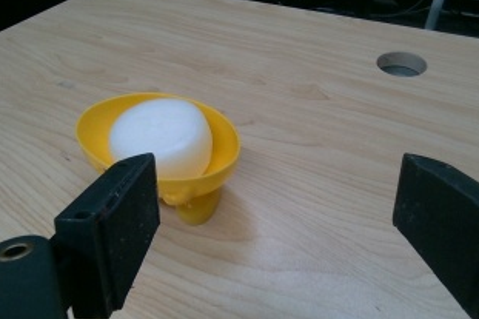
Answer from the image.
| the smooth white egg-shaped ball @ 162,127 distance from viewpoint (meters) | 0.212 |
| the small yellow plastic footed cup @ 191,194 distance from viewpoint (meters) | 0.204 |
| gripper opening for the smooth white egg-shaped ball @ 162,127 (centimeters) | 6.4 |
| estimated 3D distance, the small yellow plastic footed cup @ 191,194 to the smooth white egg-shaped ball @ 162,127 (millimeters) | 47 |
